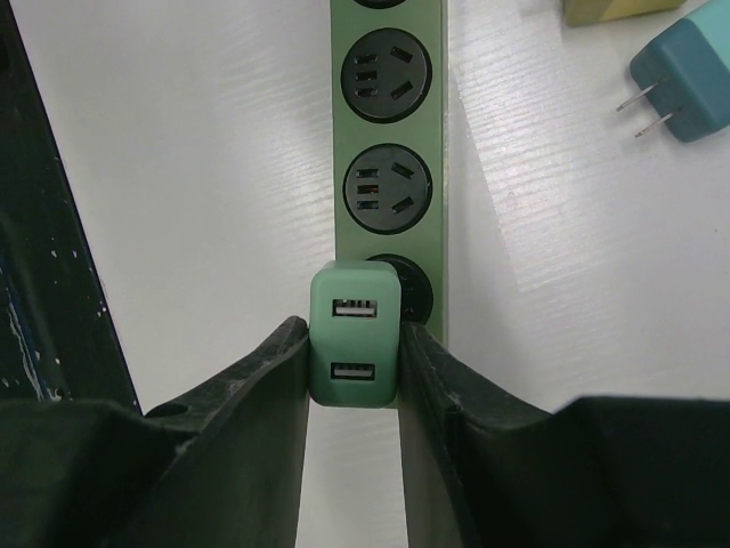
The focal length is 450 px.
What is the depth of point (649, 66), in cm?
16.9
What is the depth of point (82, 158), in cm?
24.9
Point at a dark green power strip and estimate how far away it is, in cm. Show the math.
Pixel: (389, 42)
Edge pixels: (334, 170), (444, 170)
Size in the image = 444 - 334 = 110 px
Physical size: about 4.5 cm
Distance from the camera = focal length * physical size / size in the image = 450 * 4.5 / 110 = 18.4 cm
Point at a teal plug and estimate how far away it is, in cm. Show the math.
Pixel: (356, 296)
Edge pixels: (352, 407), (356, 262)
Size in the image = sqrt((356 - 352)^2 + (407 - 262)^2) = 145 px
Physical size: about 4.2 cm
Distance from the camera = focal length * physical size / size in the image = 450 * 4.2 / 145 = 13.0 cm
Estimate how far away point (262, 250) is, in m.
0.229
